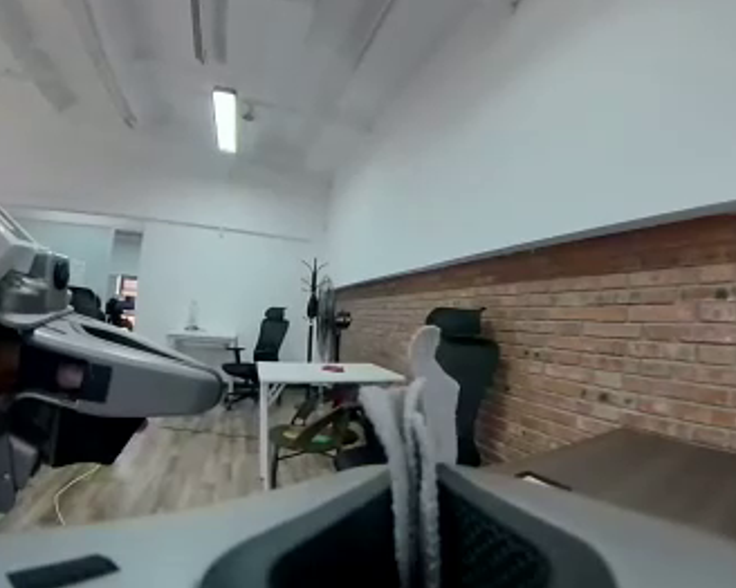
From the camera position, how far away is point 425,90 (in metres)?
2.306

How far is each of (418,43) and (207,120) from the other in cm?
297.8

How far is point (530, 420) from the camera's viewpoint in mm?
1305

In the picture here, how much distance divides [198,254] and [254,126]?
6.397 ft

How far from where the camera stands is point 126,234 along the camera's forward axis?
462.2 cm

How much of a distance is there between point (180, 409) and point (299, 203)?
5.174 m

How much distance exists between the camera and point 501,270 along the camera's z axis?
1.594m

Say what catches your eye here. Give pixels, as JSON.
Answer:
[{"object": "folded strip", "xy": [402, 488]}]

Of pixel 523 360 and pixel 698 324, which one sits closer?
pixel 698 324

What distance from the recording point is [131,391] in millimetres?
157

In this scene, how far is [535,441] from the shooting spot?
126.0 centimetres

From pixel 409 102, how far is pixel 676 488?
115.06 inches

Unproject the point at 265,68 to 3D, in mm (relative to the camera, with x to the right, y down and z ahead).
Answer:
(-828, -1728, 2340)

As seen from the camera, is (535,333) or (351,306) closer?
(535,333)

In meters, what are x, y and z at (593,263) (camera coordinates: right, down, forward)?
(0.830, -0.116, 1.086)

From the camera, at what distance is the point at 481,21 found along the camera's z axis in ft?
5.413

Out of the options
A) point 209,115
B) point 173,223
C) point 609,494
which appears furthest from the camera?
point 173,223

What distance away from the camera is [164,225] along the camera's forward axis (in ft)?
14.983
